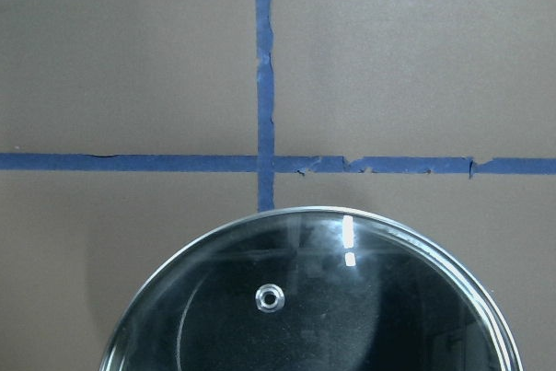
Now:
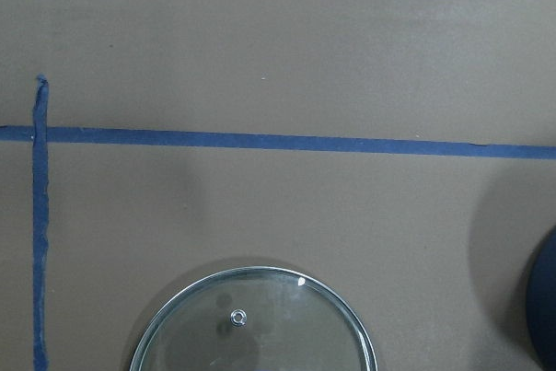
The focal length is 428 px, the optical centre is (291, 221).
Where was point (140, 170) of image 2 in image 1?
out of view
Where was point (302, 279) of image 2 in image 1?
out of view
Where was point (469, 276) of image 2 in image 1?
[94, 322]
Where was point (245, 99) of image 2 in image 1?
out of view
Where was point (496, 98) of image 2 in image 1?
[123, 96]
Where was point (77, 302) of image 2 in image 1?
out of view
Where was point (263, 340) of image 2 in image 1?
out of view
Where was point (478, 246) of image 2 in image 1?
[105, 284]
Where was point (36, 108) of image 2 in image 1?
out of view
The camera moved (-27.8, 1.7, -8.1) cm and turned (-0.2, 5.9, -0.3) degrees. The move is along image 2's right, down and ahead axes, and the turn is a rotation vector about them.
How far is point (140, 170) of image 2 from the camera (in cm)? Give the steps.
Match in image 1: out of view, so can't triangulate
Estimated depth ≈ 28.8 cm
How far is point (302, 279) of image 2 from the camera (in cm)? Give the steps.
Match in image 1: out of view, so can't triangulate
Estimated depth ≈ 30.5 cm
